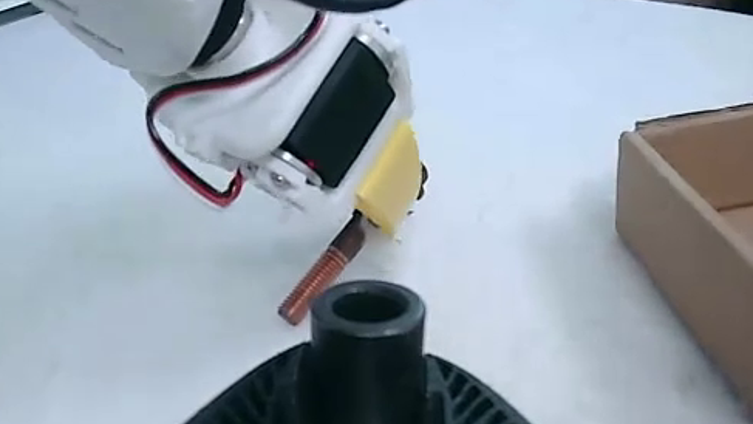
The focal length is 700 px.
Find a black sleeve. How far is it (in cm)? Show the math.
Location: (370, 386)
Edges: (316, 393), (426, 395)
Apparent size = sqrt((426 - 316)**2 + (395 - 393)**2) = 110 px
Actual size ~ 1.9 cm
Distance = focal length * actual size / apparent size = 700 * 1.9 / 110 = 12.1 cm
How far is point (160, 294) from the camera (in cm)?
26.6
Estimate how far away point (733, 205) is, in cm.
25.8
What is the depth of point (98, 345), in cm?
24.6
